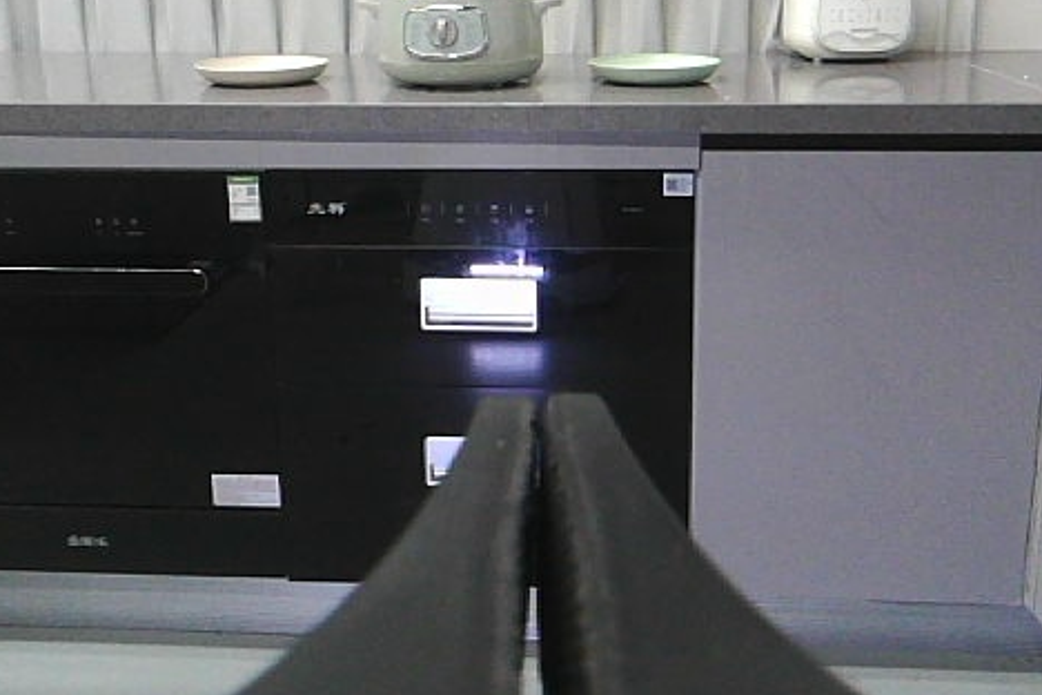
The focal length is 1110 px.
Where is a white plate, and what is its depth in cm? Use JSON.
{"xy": [620, 67], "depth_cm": 158.2}
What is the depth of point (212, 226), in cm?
150.0
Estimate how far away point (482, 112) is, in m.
1.43
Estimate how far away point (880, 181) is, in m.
1.42
